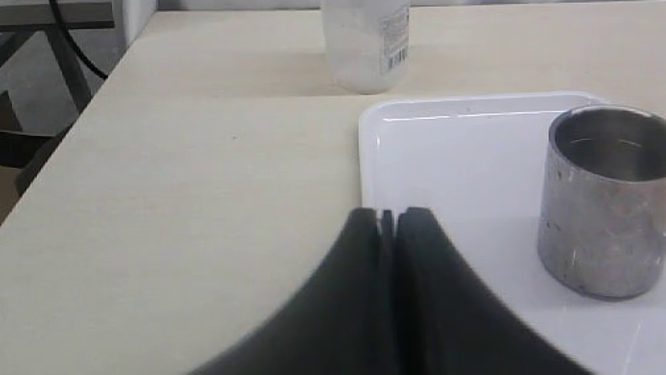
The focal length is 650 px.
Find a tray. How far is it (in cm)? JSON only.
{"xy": [442, 156], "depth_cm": 45.7}
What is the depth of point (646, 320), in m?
0.335
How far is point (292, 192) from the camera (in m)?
0.428
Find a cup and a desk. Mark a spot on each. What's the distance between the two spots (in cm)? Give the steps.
Cup: pixel (613, 201), depth ≈ 32.0 cm
Desk: pixel (41, 5), depth ≈ 71.7 cm
Gap in the image plane ≈ 52.1 cm
Depth gap = 71.7 - 32.0 = 39.7 cm
Total distance = √(gap in the image plane² + depth gap²) = √(52.1² + 39.7²) = 65.5 cm
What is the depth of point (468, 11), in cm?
67.6
